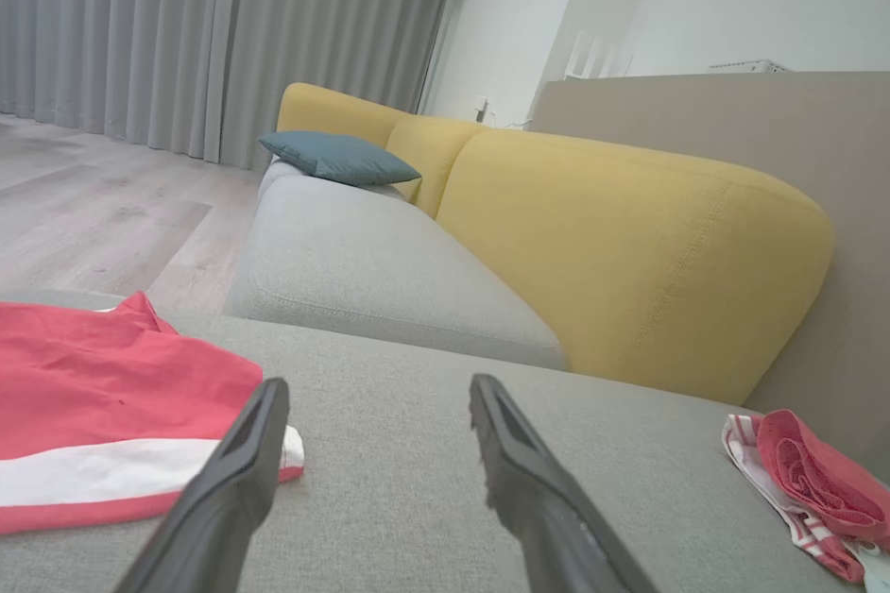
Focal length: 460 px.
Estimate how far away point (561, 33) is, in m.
1.667
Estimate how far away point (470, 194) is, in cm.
141.7
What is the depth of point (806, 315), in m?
0.745
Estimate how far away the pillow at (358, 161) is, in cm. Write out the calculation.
Actual span ~ 64.6 cm
Edge pixels: (259, 139), (419, 176)
Apparent span = sqrt((419 - 259)**2 + (176 - 139)**2) = 164 px
Depth = focal length * actual span / apparent span = 460 * 64.6 / 164 = 181.2 cm
